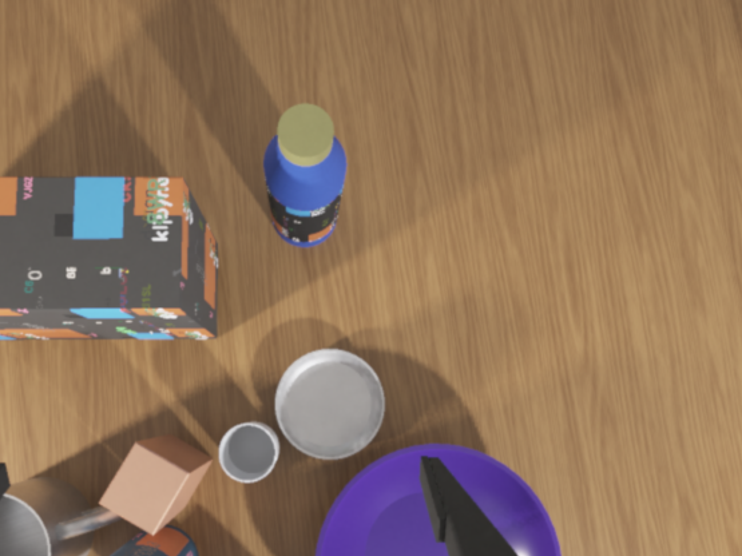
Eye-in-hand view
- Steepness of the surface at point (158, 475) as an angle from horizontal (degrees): 0°
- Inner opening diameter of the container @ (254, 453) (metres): 0.036 meters
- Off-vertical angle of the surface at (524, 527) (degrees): 40°
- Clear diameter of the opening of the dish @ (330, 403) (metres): 0.075 meters
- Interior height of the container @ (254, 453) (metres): 0.045 meters
